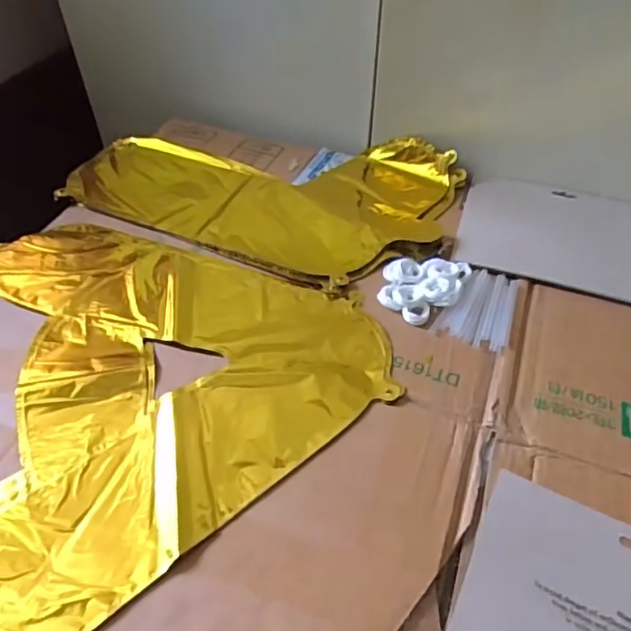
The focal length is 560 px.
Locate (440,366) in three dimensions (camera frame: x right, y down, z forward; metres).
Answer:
(0.103, 0.042, 0.463)

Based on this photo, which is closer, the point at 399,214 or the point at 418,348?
the point at 418,348

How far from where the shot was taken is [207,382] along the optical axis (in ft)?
1.448

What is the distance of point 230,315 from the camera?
49.3cm

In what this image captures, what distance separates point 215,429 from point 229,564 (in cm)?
9.6

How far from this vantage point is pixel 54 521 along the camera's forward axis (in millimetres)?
372

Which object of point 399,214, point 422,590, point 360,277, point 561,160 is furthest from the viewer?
point 561,160

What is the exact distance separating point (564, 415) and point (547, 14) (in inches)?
18.64

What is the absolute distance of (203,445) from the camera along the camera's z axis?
40.4 cm

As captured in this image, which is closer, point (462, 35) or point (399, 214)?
point (399, 214)

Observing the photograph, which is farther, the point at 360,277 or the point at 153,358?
the point at 360,277

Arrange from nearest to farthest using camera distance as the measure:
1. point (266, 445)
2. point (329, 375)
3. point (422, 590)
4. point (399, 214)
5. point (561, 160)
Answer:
1. point (422, 590)
2. point (266, 445)
3. point (329, 375)
4. point (399, 214)
5. point (561, 160)

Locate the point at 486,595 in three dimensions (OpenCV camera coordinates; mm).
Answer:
(104, 171, 341)

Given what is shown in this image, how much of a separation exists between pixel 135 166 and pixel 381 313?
1.204 feet

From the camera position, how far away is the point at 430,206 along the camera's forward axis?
614 mm

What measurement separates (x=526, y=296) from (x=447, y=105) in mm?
325

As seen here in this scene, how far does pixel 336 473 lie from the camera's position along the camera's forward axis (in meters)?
0.396

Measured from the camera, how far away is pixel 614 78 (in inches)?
24.87

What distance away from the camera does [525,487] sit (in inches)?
15.31

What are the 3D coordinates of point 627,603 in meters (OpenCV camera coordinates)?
(0.190, 0.175, 0.341)

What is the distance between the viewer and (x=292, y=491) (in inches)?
15.23

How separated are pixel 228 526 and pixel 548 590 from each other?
20.5 centimetres

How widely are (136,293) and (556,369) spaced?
14.69 inches
